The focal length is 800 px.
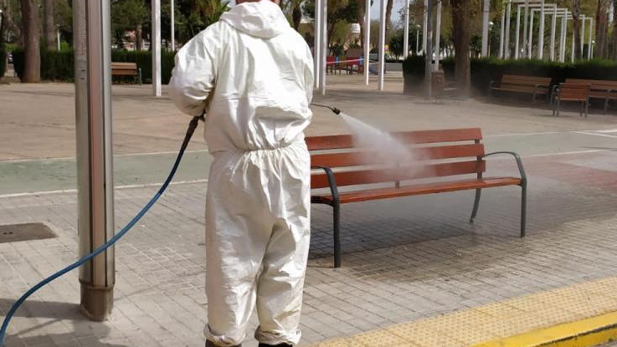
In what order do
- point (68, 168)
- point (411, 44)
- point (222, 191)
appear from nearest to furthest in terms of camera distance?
point (222, 191) < point (68, 168) < point (411, 44)

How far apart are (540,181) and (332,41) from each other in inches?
2348

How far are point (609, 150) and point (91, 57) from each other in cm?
1031

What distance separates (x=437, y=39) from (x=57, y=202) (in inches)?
980

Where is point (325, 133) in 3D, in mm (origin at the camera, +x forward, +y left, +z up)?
(13530, -285, 681)

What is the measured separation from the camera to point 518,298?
500 centimetres

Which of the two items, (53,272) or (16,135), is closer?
(53,272)

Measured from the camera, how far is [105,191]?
14.0 ft

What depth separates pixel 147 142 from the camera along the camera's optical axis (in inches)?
481

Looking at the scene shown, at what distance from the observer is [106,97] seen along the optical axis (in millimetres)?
4261

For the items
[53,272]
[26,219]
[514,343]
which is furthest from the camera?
[26,219]

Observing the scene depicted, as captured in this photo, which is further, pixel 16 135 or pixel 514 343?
pixel 16 135

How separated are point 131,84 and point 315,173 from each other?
24.9 metres

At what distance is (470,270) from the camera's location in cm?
567

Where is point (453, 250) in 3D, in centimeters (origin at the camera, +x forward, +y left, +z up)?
(623, -113, -60)

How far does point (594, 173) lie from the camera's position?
1013 cm

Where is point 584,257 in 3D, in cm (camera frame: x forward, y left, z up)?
(604, -210, -63)

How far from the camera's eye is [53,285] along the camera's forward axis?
506 centimetres

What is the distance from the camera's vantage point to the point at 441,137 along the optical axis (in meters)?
6.66

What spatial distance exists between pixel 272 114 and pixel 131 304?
6.03 ft

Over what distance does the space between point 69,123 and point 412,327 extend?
37.3 ft

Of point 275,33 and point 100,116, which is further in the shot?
point 100,116

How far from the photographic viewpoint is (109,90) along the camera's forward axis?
4240mm
